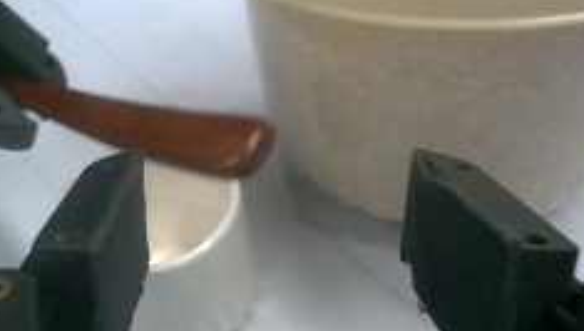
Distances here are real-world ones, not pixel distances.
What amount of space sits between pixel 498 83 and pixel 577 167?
0.211 feet

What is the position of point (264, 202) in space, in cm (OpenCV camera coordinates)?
(-1.5, 1.9, 28.1)

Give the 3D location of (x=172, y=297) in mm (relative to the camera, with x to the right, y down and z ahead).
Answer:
(-42, 46, 186)

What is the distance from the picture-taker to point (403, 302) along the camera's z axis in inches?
9.33

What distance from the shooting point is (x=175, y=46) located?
1.291 feet

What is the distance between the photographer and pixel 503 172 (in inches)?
8.20

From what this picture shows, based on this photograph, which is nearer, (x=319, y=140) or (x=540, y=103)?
(x=540, y=103)

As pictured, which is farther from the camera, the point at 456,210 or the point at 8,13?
the point at 8,13

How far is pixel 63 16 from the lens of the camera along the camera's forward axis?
43.7 centimetres

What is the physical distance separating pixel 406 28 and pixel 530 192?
9.3cm

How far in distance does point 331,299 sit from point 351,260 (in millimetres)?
23

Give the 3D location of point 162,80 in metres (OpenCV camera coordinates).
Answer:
(-0.090, -0.059, 0.366)

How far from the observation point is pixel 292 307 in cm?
23.8

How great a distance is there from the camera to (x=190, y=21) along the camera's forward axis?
0.41m

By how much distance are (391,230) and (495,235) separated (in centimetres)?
18.7

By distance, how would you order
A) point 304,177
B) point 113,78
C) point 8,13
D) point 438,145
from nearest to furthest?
1. point 8,13
2. point 438,145
3. point 304,177
4. point 113,78

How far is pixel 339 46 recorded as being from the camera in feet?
0.61

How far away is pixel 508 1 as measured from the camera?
0.15 meters

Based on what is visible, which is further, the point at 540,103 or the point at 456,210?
the point at 540,103

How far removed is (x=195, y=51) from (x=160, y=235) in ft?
0.60

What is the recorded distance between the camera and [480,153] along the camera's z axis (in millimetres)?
200

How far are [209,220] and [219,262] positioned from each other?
5.2 cm

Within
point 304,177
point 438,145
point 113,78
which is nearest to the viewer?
point 438,145
